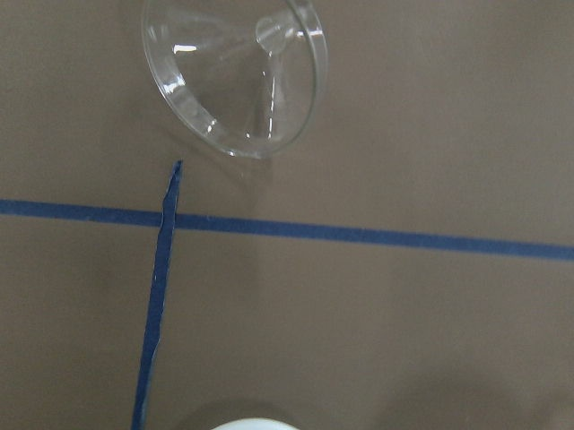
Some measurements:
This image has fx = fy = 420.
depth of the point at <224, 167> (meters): 0.279
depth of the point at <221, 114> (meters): 0.286
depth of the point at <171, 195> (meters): 0.273
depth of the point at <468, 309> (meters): 0.273
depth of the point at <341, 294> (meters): 0.269
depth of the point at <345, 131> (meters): 0.290
